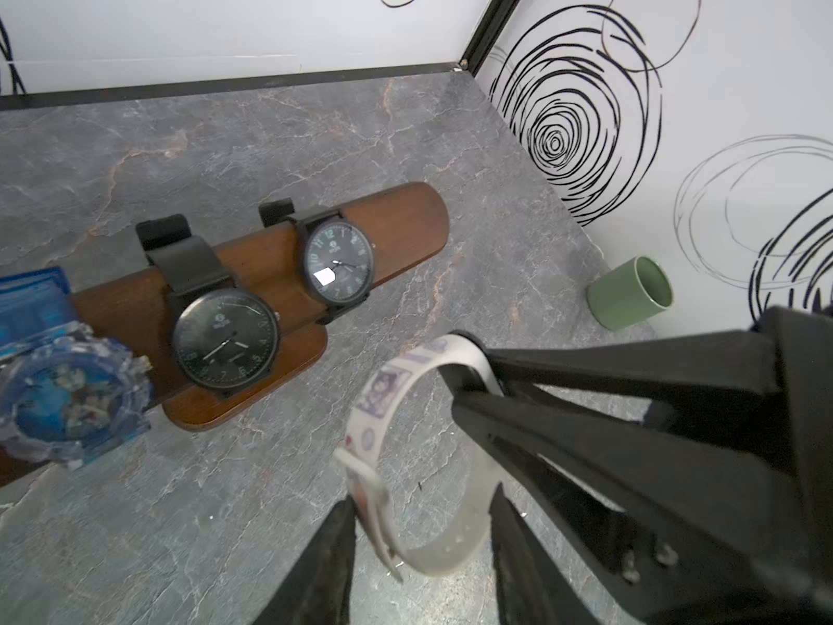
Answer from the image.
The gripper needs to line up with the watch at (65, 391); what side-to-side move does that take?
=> The left/right displacement of the watch at (65, 391) relative to the tool tip is 0.112 meters to the left.
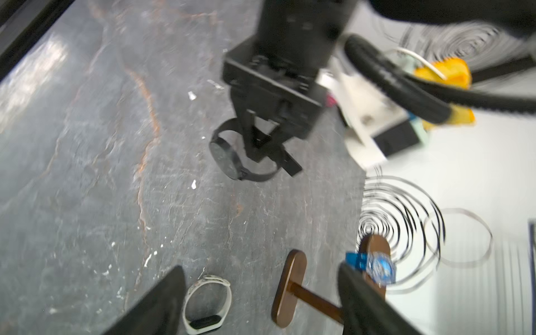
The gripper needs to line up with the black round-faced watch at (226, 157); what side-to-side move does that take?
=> The left/right displacement of the black round-faced watch at (226, 157) relative to the tool tip is 0.035 meters to the left.
